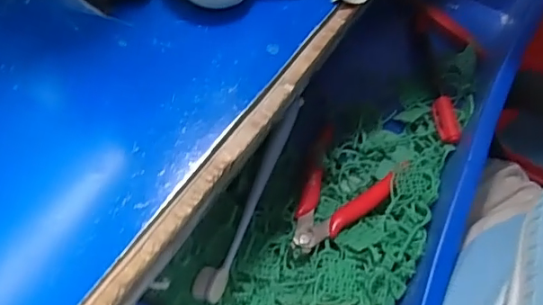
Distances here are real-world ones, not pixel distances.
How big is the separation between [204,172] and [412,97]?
10.20 inches

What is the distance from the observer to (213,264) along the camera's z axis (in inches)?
14.64

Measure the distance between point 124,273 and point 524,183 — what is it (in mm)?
374

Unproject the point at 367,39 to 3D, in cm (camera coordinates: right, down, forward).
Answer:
(8.9, -10.7, 49.5)

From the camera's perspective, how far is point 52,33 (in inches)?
11.67

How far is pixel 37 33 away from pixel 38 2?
1.01 inches

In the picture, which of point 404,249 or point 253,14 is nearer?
point 253,14

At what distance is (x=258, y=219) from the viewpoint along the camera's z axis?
39.0cm

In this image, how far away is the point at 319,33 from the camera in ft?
1.037

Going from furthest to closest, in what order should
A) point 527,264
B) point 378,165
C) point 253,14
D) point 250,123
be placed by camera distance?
point 378,165 → point 253,14 → point 250,123 → point 527,264

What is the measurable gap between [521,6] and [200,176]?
0.380 metres

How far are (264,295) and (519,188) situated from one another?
25.5 cm

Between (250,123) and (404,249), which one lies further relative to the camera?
(404,249)

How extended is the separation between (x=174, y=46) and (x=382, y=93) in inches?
8.86

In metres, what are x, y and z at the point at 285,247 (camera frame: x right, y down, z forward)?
(0.009, 0.068, 0.382)

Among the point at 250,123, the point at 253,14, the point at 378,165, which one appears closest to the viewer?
the point at 250,123

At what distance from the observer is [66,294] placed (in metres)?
0.354

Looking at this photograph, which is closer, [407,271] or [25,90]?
[25,90]

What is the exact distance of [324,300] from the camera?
1.194ft

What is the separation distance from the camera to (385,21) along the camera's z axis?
1.644 ft

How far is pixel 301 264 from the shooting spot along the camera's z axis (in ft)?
1.244

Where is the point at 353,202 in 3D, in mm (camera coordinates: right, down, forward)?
(61, 37, 402)

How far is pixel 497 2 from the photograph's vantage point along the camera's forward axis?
0.510 metres
